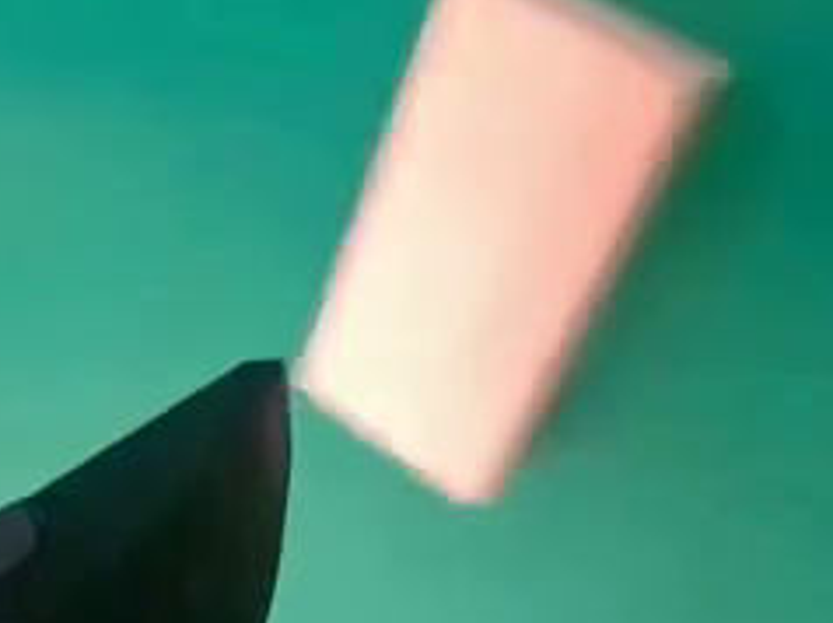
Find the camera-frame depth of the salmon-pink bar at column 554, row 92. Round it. 13 centimeters
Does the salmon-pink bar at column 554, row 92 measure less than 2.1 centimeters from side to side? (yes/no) no
